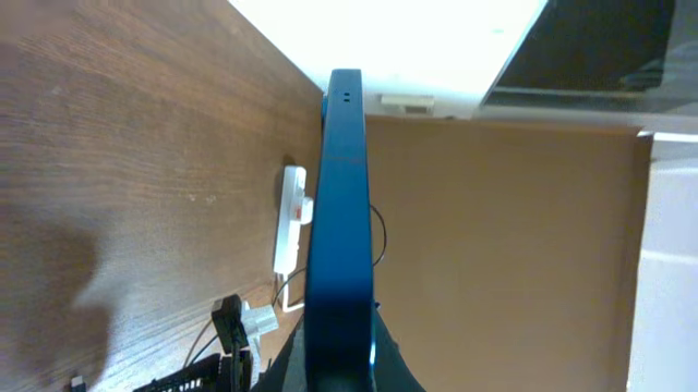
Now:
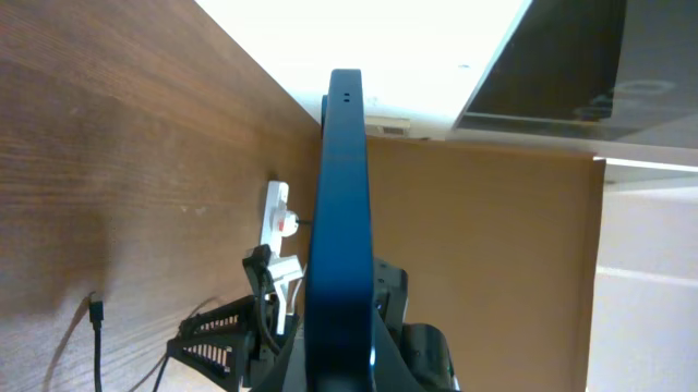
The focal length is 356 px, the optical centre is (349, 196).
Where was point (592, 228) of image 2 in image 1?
[637, 210]
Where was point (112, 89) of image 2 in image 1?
[102, 66]
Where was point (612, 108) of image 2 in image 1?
[662, 76]
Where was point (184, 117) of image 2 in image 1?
[188, 97]
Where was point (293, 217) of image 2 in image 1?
[311, 203]
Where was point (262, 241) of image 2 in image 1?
[279, 230]
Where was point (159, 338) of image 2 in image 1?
[172, 334]
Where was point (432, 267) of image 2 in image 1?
[459, 253]
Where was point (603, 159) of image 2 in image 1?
[650, 134]
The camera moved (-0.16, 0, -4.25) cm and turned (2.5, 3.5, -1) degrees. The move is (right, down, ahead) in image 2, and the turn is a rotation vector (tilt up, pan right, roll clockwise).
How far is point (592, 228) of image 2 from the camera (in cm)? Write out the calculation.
Same point in image 1: (637, 210)
Lens distortion: small
Without the rotation = (637, 210) rotated by (-2.5, -3.5, 1) degrees = (603, 229)
Parallax in x = 603 - 592 = 11 px
Pixels from centre = 603 - 349 = 254 px
Depth = (focal length × move right - pixels from centre × move ahead) / parallax = (356 × (-0.16) - 254 × (-4.25)) / 11 = (-56.96 - (-1079.5)) / 11 = 1022.54 / 11 = 93.0 cm
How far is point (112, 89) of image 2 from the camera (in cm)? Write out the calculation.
Same point in image 1: (102, 66)
Lens distortion: small
Without the rotation = (102, 66) rotated by (-2.5, -3.5, 1) degrees = (75, 73)
Parallax in x = 75 - 112 = -37 px
Pixels from centre = 75 - 349 = -274 px
Depth = (focal length × move right - pixels from centre × move ahead) / parallax = (356 × (-0.16) - (-274) × (-4.25)) / (-37) = (-56.96 - 1164.5) / (-37) = -1221.46 / (-37) = 33.0 cm
